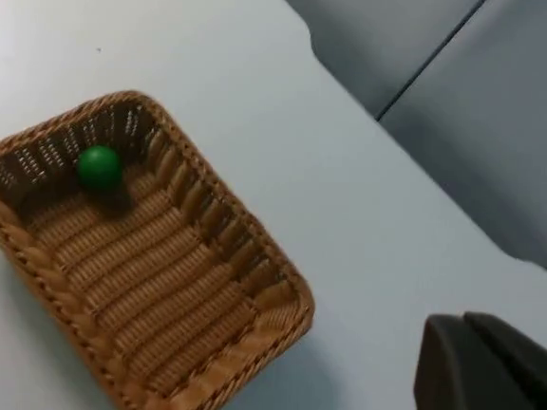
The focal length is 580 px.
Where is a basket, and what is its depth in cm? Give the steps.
Position in the image: (134, 98)
Edge pixels: (42, 123), (243, 385)
Size in the image = √((243 - 42)² + (385 - 123)²) = 330 px
Actual size ≈ 29.4 cm
Depth = focal length · actual size / size in the image = 580 · 29.4 / 330 = 51.7 cm
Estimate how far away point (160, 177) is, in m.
0.59
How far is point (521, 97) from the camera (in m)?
0.66
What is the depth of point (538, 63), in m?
0.62
